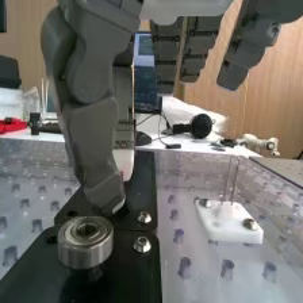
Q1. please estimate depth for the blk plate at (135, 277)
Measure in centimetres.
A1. 8.4 cm

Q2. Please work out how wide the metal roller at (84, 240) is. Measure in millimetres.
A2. 23 mm

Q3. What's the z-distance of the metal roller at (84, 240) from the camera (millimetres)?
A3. 78 mm

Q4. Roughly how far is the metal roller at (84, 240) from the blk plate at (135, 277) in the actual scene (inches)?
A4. 1.1 in

